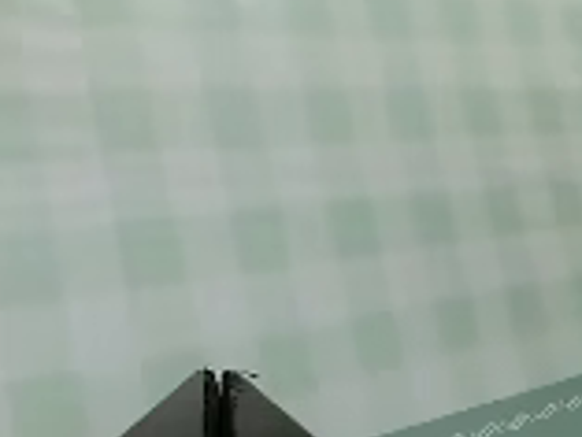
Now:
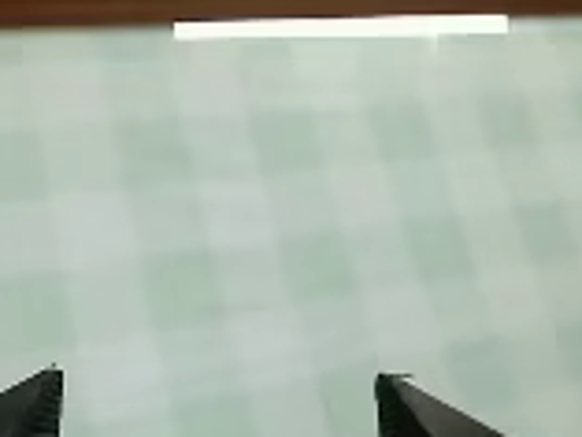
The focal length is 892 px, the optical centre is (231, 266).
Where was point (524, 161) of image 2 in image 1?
[323, 54]
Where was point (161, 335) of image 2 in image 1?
out of view
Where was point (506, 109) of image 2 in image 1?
[312, 5]
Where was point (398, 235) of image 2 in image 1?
[204, 103]
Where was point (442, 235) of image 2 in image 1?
[244, 109]
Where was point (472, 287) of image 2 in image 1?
[265, 158]
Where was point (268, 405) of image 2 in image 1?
[71, 240]
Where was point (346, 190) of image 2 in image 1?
[160, 56]
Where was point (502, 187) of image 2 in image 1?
[300, 74]
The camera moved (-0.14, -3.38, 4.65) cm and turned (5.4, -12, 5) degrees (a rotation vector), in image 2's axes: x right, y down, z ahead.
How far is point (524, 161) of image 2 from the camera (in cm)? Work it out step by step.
Match in image 1: (323, 54)
Lens distortion: small
Corrected for the turn = (323, 54) rotated by (-5.4, 12, -5) degrees = (499, 119)
Disparity in y = 119 - 161 = -42 px
Pixels from centre = 119 - 266 = -147 px
Depth = (focal length * move down - pixels from centre * move ahead) / disparity = (892 * (-3.38) - (-147) * 4.65) / (-42) = (-3014.96 - (-683.55)) / (-42) = -2331.41 / (-42) = 55.5 cm
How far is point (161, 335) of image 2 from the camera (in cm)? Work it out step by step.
Match in image 1: out of view, so can't triangulate
Depth by eye ≈ 43.1 cm
